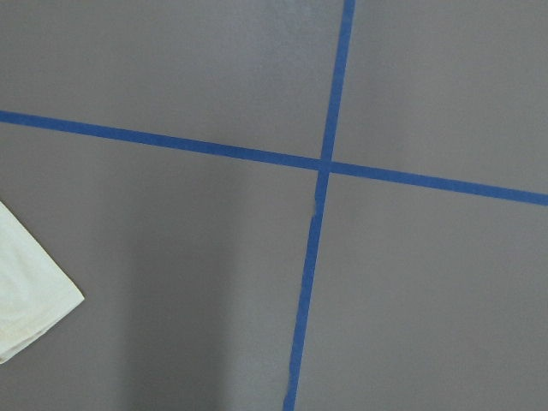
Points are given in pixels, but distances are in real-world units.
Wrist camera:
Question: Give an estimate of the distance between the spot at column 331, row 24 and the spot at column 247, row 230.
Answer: 7.8 inches

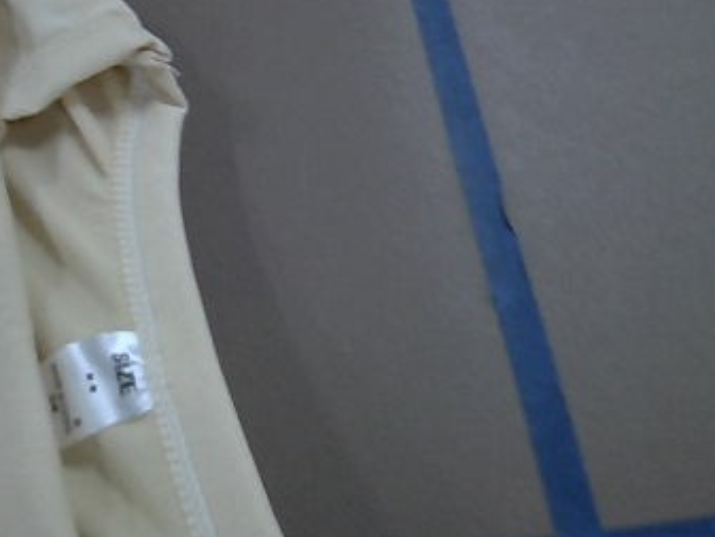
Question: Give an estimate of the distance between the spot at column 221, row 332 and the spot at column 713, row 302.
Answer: 4.5 inches

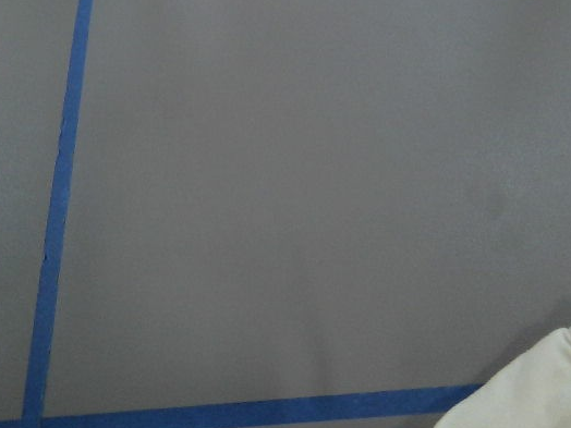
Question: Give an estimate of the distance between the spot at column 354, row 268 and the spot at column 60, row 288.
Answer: 5.7 inches

